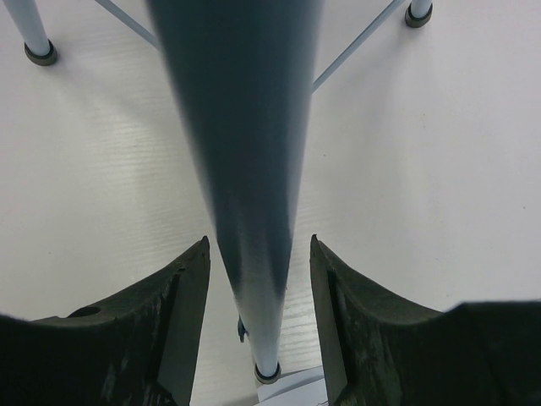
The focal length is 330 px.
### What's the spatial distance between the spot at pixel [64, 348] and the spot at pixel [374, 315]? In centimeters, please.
5cm.

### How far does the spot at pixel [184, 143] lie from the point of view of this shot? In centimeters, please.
26cm.

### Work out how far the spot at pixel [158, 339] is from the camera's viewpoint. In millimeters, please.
83mm.

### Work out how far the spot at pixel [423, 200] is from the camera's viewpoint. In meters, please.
0.27m.

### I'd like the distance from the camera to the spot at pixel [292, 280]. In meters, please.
0.26m.

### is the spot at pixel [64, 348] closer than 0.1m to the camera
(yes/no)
Yes.

